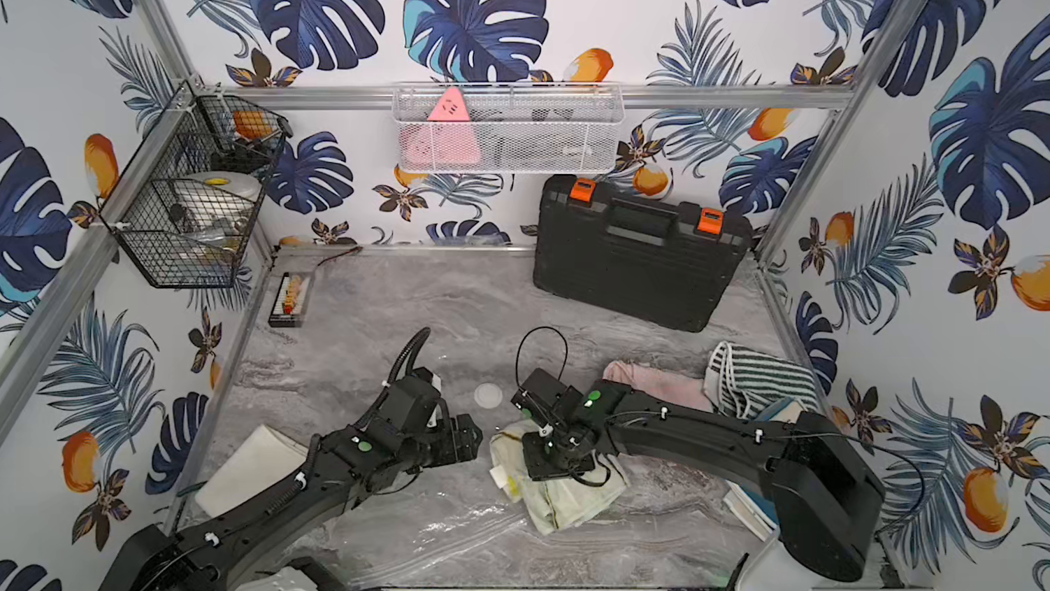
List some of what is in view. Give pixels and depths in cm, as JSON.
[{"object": "black plastic tool case", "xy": [590, 245], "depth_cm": 93.8}, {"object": "black white striped towel", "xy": [737, 378], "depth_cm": 98.3}, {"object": "pink triangular object", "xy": [447, 139], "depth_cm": 89.9}, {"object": "black wire basket", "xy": [184, 210], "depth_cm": 85.9}]
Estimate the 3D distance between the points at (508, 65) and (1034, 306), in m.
0.812
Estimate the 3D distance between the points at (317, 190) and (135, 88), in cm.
38.6
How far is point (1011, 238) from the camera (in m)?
0.670
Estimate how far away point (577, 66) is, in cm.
92.4
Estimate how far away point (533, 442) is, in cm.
77.0
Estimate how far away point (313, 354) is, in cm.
104.8
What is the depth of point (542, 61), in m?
0.912
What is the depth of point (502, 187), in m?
1.139
